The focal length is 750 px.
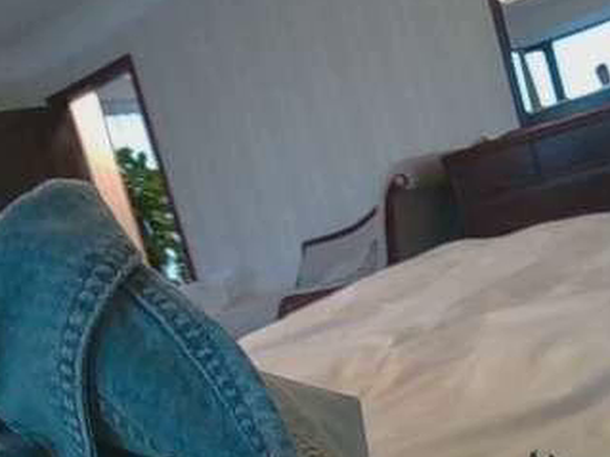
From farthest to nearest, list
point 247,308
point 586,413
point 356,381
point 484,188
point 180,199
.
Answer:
point 180,199
point 247,308
point 484,188
point 356,381
point 586,413

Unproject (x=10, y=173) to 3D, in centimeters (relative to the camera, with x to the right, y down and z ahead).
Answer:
(-200.4, -37.1, 517.9)

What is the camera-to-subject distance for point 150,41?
4.840 metres

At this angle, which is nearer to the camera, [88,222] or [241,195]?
[88,222]

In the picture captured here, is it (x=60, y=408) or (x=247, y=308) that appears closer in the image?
(x=60, y=408)

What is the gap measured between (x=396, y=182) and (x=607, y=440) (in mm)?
2753

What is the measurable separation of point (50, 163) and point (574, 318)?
5211 millimetres

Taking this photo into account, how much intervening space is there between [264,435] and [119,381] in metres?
0.058

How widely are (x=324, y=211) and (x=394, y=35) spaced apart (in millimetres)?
1034

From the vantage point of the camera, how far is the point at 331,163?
13.863 feet

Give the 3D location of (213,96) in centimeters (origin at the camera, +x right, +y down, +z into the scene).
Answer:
(-55.1, -78.8, 462.4)

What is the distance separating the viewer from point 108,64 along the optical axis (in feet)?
16.663

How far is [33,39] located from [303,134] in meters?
2.327

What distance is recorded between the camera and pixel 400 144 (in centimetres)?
396.3

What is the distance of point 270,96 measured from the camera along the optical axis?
14.411 ft

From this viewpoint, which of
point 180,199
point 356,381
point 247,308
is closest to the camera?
point 356,381

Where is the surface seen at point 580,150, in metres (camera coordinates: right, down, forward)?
(1.092, -0.308, 2.984)

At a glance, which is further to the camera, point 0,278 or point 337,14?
point 337,14

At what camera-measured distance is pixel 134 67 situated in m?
4.958

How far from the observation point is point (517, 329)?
71.5cm

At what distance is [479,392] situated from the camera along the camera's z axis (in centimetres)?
62.0

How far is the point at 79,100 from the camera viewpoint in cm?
546.4

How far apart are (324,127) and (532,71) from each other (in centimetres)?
119.8
